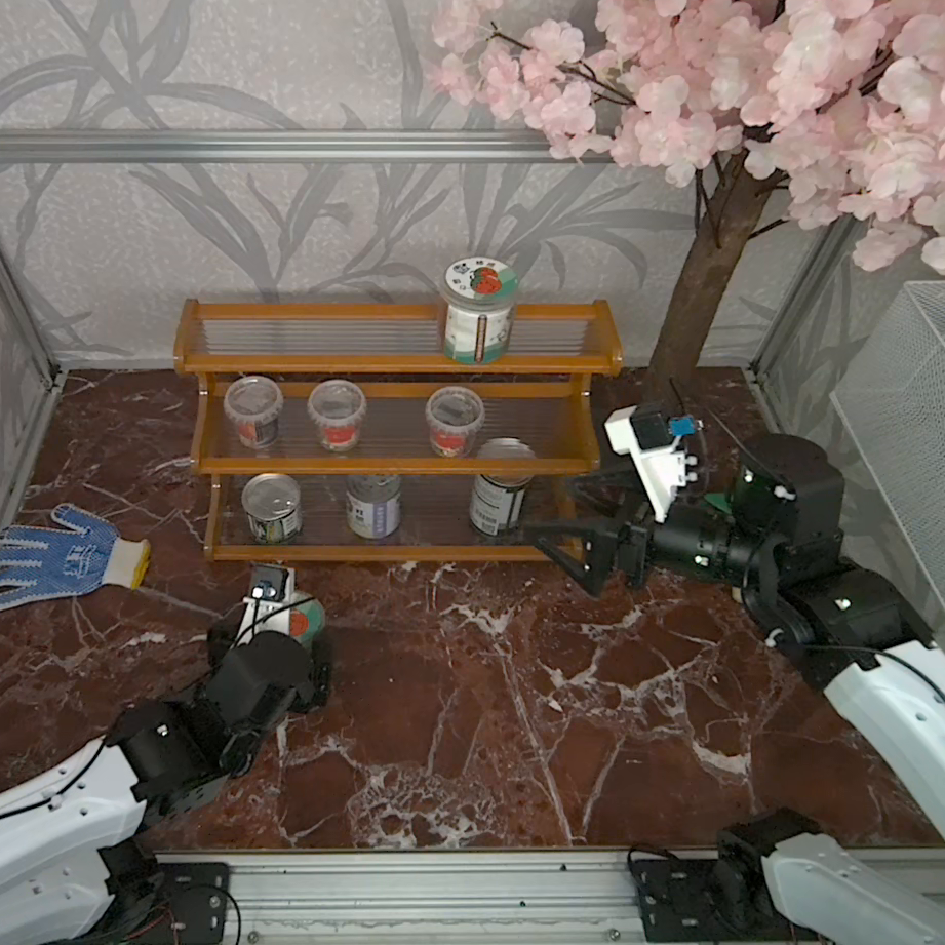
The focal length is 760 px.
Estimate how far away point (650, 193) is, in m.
1.049
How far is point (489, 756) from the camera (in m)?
0.846
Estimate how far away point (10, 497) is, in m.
1.123
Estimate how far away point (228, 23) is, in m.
0.870
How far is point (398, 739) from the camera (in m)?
0.861
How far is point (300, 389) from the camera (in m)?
0.907
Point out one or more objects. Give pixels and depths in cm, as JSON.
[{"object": "purple flower seed can", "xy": [375, 505], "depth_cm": 95.7}, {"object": "blue dotted work glove", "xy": [30, 565], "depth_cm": 99.3}]
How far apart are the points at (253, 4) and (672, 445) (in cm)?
67.0
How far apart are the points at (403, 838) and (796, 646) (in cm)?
47.3
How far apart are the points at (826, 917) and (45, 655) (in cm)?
83.0
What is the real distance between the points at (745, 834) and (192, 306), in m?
0.763
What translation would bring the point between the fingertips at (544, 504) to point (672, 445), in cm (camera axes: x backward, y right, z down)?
8.9, 8.1, -5.5
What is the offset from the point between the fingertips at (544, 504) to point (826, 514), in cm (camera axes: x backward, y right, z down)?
15.6, 16.3, -0.8
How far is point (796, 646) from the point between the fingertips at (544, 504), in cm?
23.2
